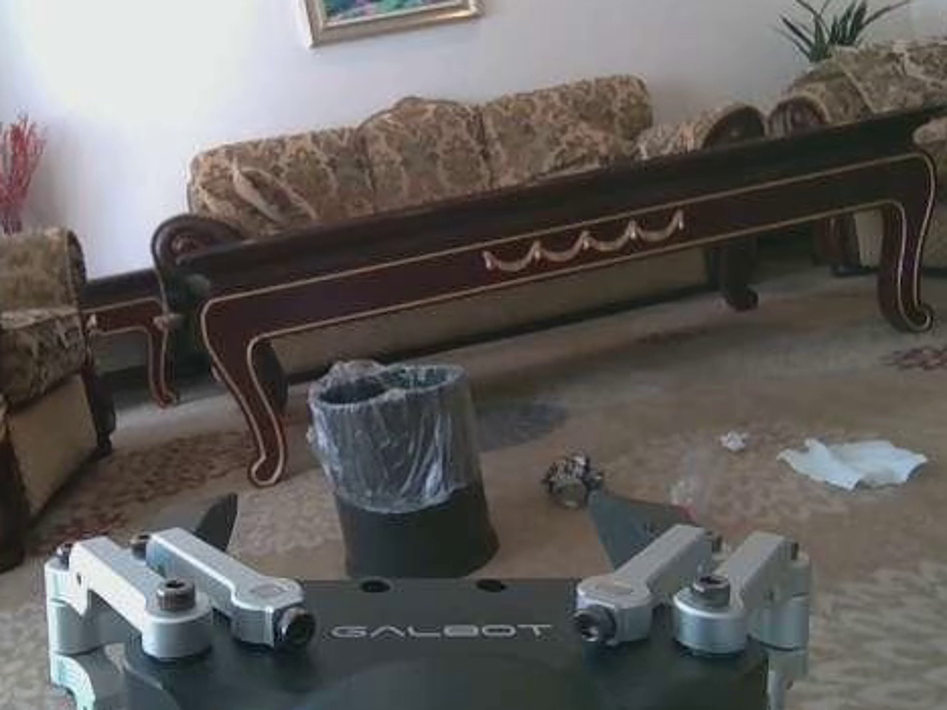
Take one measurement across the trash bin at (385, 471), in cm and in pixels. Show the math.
True size ≈ 20.2 cm
Edges: (331, 482), (477, 455)
Size in the image = √((477 - 331)² + (482 - 455)²) = 148 px
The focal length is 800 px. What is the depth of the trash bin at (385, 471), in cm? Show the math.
Depth = focal length · true size / size in the image = 800 · 20.2 / 148 = 109.2 cm
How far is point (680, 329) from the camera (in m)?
2.415
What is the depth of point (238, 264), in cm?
162.4
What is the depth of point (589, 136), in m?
3.317
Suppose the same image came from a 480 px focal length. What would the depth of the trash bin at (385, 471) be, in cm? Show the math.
Depth = focal length · true size / size in the image = 480 · 20.2 / 148 = 65.5 cm
